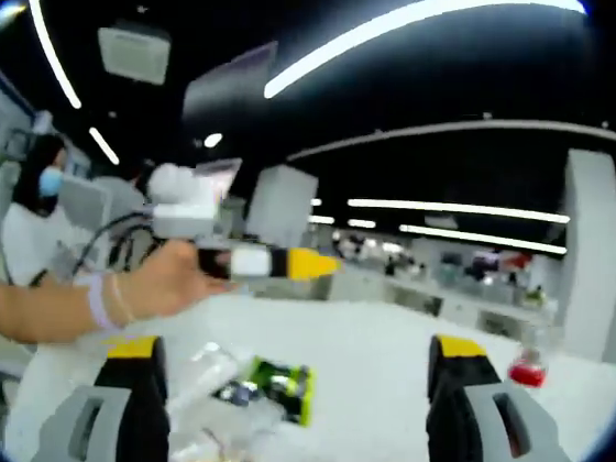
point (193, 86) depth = 916 mm
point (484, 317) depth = 1931 mm
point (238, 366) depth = 242 mm
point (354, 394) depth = 264 mm
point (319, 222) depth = 6275 mm
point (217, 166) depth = 853 mm
